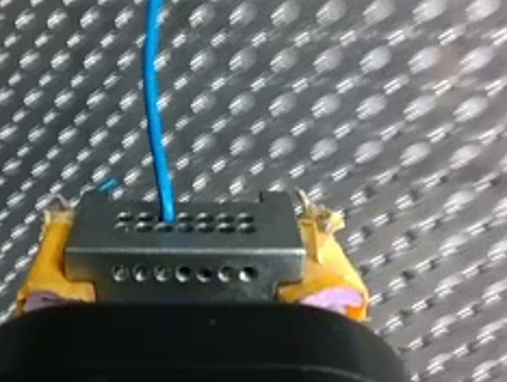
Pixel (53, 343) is 23.6 cm above the table.
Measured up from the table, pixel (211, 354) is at 23.0 cm.
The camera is 29.5 cm above the table.
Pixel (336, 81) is 0.0 cm above the table.
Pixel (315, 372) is 22.8 cm above the table.
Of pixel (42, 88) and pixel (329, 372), pixel (329, 372) is higher.
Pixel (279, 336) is 22.4 cm above the table.
